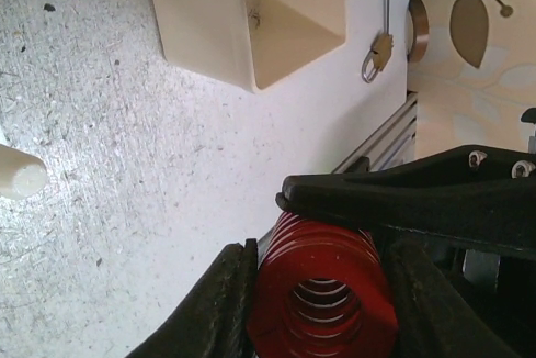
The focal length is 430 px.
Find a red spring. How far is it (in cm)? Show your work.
Pixel: (322, 319)
Edges: (256, 289), (395, 318)
Apparent span = √((395 − 256)² + (318 − 289)²) = 142 px
Actual span ≈ 2.8 cm
Distance from the camera = focal length × actual span ÷ apparent span = 430 × 2.8 ÷ 142 = 8.5 cm
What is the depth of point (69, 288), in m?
0.22
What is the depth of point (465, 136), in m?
0.70
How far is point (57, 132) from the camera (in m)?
0.20
